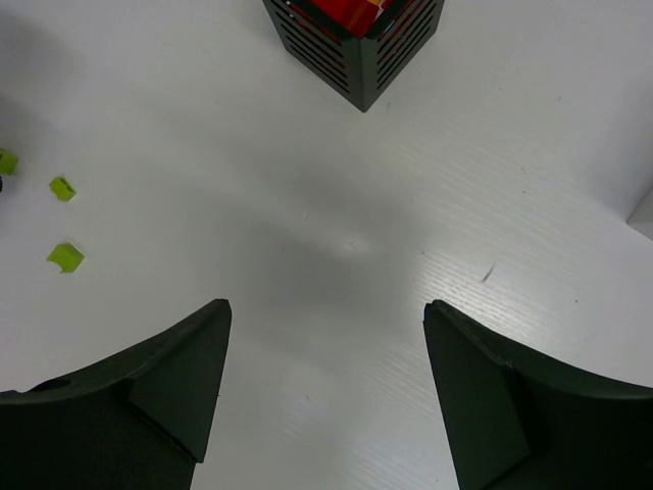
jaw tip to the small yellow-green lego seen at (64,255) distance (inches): 10
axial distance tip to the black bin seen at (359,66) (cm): 12
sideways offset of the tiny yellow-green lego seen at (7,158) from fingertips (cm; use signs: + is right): -24
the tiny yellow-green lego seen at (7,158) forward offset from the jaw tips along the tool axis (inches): 7
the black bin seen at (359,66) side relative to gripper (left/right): right
